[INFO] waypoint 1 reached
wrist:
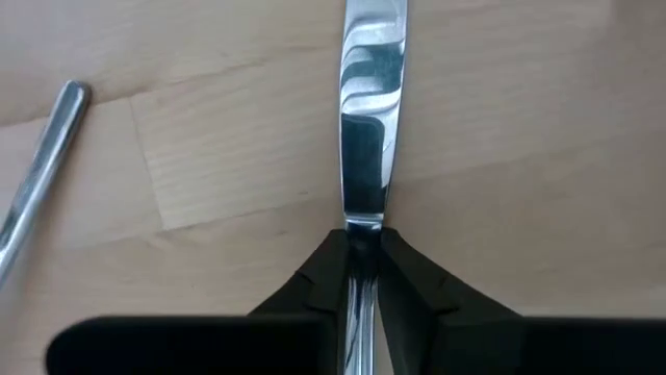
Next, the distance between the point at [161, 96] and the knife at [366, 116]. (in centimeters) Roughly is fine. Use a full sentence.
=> The vector from the point at [161, 96] to the knife at [366, 116] has a length of 6 cm.
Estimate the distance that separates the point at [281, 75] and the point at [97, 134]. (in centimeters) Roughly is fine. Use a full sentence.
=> The distance of the point at [281, 75] from the point at [97, 134] is about 6 cm.
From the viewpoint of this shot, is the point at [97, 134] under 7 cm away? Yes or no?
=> No.
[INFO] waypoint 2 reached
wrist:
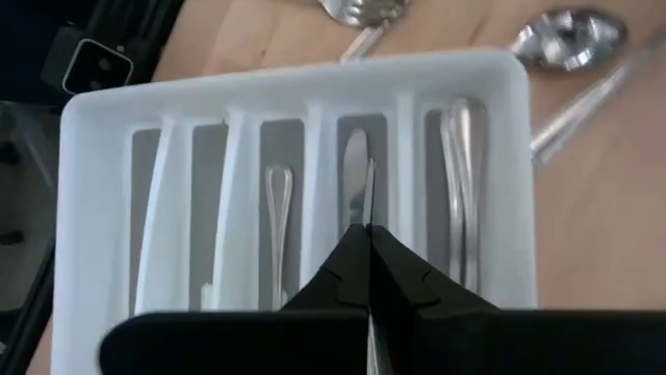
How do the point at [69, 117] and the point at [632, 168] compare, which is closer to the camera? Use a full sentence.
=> In the depth comparison of the point at [69, 117] and the point at [632, 168], the closer one is the point at [632, 168].
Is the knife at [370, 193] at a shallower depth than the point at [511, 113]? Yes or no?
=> No.
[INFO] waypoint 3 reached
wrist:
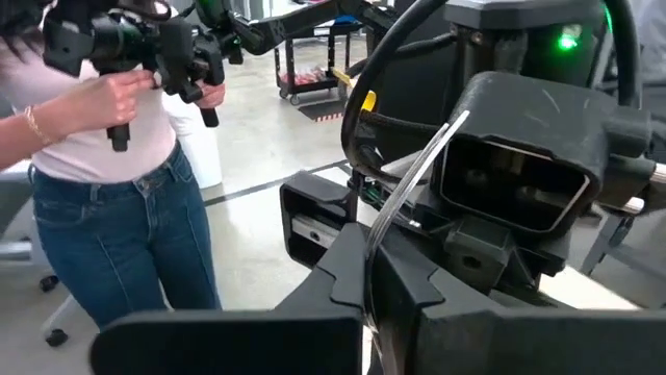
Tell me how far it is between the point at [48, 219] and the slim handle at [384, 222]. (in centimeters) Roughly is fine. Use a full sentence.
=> As the crow flies, the point at [48, 219] to the slim handle at [384, 222] is 71 cm.
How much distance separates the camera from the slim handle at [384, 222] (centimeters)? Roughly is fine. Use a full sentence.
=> Measured from the camera, the slim handle at [384, 222] is 9 cm away.
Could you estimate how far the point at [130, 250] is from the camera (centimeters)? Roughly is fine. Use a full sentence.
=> The distance from the camera to the point at [130, 250] comes out to 68 cm.
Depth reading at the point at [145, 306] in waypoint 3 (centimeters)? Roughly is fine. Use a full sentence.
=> The point at [145, 306] in waypoint 3 has a depth from the camera of 74 cm.
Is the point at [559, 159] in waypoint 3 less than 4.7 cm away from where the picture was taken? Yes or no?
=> No.
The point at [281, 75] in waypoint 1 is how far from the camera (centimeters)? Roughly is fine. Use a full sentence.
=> Looking through the camera, the point at [281, 75] in waypoint 1 is about 10 cm away.
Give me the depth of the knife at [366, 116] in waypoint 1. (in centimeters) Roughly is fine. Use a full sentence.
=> In camera coordinates, the knife at [366, 116] in waypoint 1 has a depth of 10 cm.
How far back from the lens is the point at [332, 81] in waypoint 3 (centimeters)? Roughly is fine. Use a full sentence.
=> The distance between the lens and the point at [332, 81] in waypoint 3 is 443 cm.
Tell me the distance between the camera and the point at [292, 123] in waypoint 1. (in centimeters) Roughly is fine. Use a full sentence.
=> From the lens, the point at [292, 123] in waypoint 1 is about 10 cm away.
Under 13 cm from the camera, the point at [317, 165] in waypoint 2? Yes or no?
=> No.
